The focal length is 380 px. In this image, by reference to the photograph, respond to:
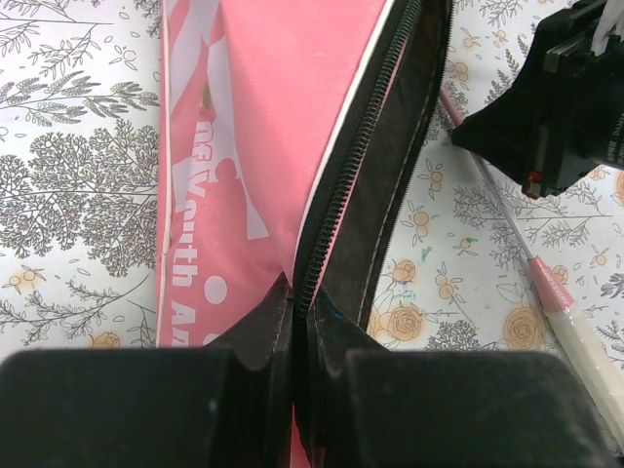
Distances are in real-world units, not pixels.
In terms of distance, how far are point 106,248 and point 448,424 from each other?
0.270 meters

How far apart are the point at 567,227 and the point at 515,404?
0.362 meters

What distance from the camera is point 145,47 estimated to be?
27.0 cm

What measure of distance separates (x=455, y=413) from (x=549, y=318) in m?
0.346

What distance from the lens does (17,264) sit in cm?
24.7

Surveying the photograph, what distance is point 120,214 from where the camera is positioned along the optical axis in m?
0.260

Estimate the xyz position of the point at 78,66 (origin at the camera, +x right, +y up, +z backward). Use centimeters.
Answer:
(-15.6, 11.8, -26.0)

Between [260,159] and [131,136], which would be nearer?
[260,159]

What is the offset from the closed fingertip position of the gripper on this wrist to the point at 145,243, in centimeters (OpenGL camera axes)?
(-10.8, 1.4, -11.3)

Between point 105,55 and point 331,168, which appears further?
point 105,55

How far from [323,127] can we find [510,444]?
0.354 feet

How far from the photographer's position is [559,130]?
7.93 inches

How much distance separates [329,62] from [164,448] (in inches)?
4.95

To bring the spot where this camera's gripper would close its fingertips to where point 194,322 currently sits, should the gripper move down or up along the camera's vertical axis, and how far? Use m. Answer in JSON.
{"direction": "down", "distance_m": 0.022}

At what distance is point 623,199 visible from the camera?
338mm

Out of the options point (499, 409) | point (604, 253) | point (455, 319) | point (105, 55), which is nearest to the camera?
point (499, 409)

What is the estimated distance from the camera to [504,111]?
0.248 meters

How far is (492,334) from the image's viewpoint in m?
0.306

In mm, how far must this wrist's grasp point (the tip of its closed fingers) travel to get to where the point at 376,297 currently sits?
154

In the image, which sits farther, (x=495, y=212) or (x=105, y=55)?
(x=495, y=212)

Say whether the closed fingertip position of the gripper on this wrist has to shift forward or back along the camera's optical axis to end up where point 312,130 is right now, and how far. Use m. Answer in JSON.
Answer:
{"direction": "back", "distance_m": 0.025}

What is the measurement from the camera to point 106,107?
262 millimetres

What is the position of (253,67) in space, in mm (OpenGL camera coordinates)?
(-19, 62, -140)

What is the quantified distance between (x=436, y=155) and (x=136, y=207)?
0.757 ft

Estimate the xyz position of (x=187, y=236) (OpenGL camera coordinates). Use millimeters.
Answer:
(-55, 1, -181)

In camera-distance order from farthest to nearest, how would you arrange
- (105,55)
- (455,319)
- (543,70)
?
(455,319) > (105,55) > (543,70)

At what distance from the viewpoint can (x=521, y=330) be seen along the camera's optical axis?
1.022 feet
